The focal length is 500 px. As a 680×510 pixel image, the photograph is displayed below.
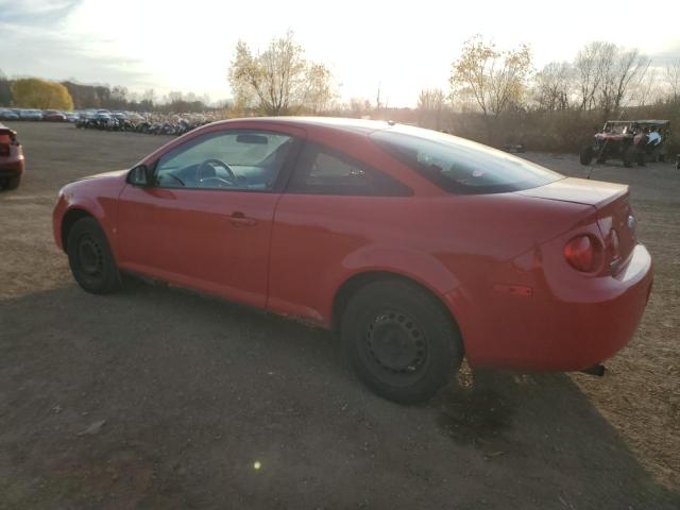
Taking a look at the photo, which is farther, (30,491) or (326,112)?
(326,112)

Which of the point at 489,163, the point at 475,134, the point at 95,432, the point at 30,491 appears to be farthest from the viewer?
the point at 475,134

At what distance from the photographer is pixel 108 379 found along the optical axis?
297 cm

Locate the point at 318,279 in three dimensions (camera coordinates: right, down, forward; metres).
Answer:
(-0.13, 0.15, 2.90)

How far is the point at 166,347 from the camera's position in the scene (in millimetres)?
3389

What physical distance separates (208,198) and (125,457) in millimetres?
1680

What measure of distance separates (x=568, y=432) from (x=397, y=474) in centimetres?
99

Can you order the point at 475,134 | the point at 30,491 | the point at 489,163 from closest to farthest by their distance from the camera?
1. the point at 30,491
2. the point at 489,163
3. the point at 475,134

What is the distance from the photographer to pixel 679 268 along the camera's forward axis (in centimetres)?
557

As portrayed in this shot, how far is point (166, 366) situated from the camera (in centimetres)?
315

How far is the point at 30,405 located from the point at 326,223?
74.1 inches

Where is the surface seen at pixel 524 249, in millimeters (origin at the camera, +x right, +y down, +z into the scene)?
(840, -27, 2273)

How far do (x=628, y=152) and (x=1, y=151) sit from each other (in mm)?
21662

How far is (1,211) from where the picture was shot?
7508 mm

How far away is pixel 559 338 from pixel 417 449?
857 millimetres

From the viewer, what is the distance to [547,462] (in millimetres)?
2361

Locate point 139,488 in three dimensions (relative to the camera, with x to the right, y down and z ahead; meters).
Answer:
(-0.85, 0.99, 2.12)

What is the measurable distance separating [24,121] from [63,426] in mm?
81959

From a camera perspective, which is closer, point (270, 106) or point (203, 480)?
point (203, 480)

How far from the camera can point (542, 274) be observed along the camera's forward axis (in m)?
2.25

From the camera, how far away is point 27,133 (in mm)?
37594

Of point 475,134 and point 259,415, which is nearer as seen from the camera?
point 259,415

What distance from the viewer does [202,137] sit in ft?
11.6
